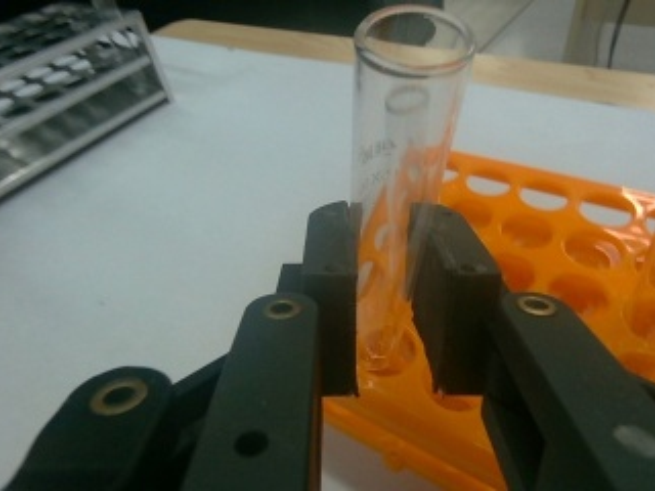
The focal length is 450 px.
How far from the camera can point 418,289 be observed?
93 millimetres

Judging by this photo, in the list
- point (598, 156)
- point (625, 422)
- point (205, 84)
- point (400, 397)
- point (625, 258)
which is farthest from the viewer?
point (205, 84)

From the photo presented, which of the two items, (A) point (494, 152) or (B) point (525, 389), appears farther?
(A) point (494, 152)

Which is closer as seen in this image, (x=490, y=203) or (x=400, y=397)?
(x=400, y=397)

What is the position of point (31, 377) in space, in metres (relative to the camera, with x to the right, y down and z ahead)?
(-0.133, 0.060, 0.207)

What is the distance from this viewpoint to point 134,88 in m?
0.36

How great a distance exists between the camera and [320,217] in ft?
0.32

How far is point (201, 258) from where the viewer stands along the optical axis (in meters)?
0.25

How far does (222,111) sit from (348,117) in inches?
4.26

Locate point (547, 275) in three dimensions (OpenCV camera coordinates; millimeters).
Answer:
(73, 10, 144)

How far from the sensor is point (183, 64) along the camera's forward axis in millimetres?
447

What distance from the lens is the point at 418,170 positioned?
75 mm

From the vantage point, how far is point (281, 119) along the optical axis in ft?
1.12

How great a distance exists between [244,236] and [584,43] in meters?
1.43

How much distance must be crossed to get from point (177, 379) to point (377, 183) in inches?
6.05

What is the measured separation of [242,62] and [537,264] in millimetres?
370

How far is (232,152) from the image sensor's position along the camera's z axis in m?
0.32

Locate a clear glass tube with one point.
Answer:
[398,162]
